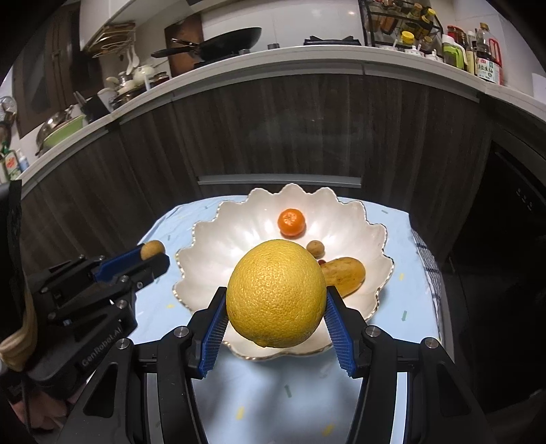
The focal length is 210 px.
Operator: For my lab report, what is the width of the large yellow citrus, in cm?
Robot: 4.8 centimetres
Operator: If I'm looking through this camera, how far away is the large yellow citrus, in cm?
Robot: 8.8 centimetres
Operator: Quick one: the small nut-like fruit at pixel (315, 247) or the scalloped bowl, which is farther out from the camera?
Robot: the scalloped bowl
